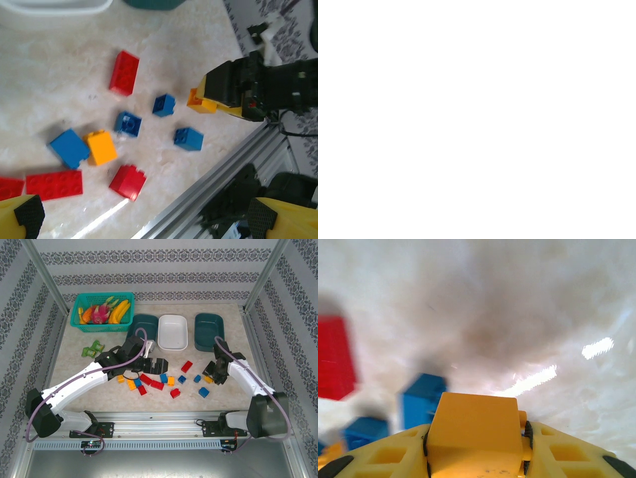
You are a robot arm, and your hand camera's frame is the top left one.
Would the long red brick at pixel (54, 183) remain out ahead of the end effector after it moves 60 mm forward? yep
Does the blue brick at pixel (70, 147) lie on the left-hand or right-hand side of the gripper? left
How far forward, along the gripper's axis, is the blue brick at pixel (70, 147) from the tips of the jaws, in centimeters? roughly 14.7 cm
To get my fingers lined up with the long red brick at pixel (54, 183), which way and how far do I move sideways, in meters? 0.108 m left
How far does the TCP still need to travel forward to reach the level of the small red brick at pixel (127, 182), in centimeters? roughly 15.8 cm
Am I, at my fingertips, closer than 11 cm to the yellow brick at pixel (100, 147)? nope
